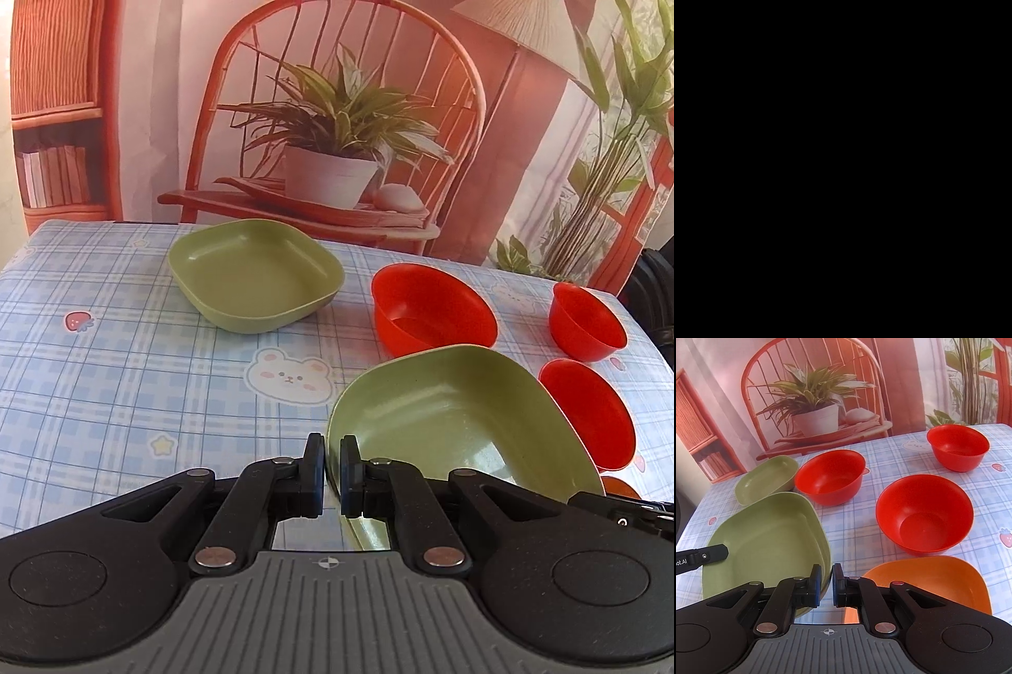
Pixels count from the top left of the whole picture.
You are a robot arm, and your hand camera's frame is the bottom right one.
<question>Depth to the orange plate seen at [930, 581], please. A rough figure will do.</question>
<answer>around 0.19 m</answer>
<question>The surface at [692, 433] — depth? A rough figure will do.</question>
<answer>around 0.53 m</answer>
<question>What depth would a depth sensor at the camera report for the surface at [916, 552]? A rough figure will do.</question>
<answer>around 0.20 m</answer>
